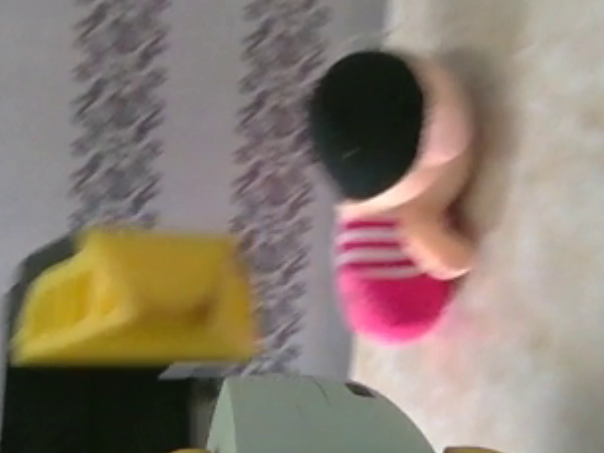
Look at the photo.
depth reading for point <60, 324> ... 17 cm
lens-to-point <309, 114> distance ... 46 cm
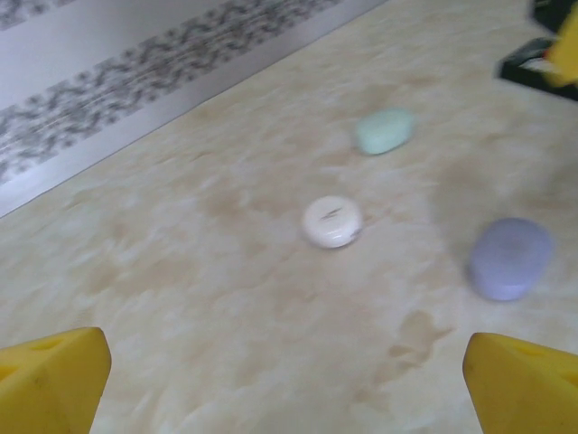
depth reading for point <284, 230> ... 32 cm
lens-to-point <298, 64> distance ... 53 cm
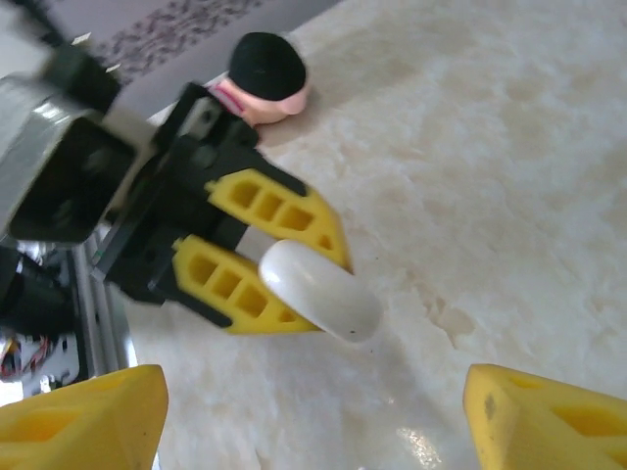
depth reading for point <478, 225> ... 36 cm
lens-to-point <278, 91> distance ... 45 cm
